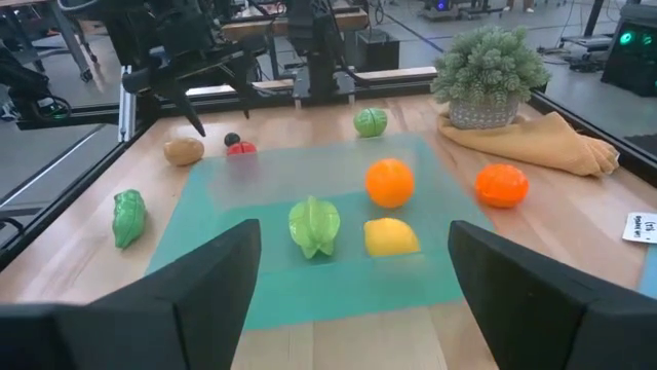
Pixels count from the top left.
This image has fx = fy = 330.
Query: If pixels are streamed from the bottom row upward, does the yellow lemon arrive after the orange at (388, 176)?
Result: no
Query: In standard image coordinates, where y grows downward, which of the yellow lemon or the orange at (388, 176) has the larger y value?
Result: the yellow lemon
